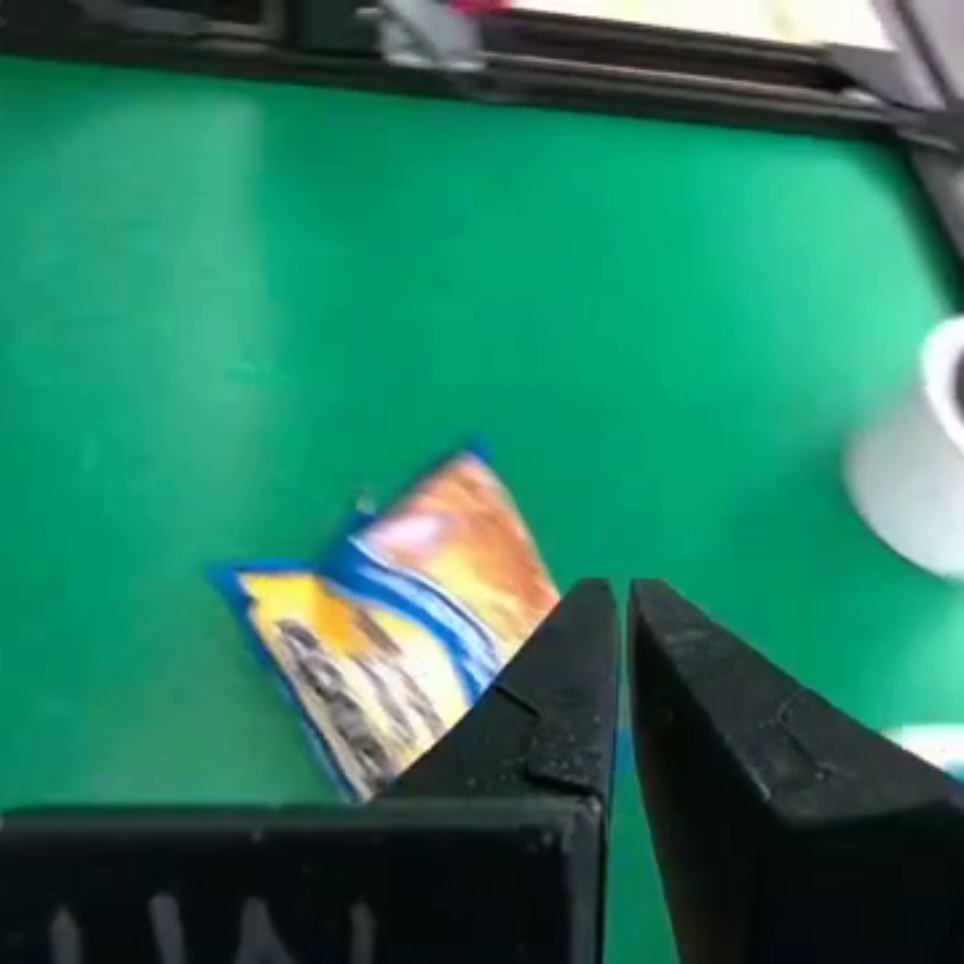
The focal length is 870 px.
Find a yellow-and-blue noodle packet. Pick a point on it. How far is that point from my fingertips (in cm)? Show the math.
Where the fingertips would meet: pixel (637, 624), depth ≈ 10.9 cm
Yellow-and-blue noodle packet: pixel (389, 627), depth ≈ 33.2 cm
Ahead = object depth - fingertip depth = 33.2 - 10.9 = 22.3 cm
Right of the fingertips ≈ -7.3 cm
Down from the fingertips ≈ 3.9 cm
Distance = √(ahead² + right² + down²) = √(22.3² + (-7.3)² + 3.9²) = 23.8 cm
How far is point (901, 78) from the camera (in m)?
0.60
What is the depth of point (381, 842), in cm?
3.5
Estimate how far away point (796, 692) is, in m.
0.07
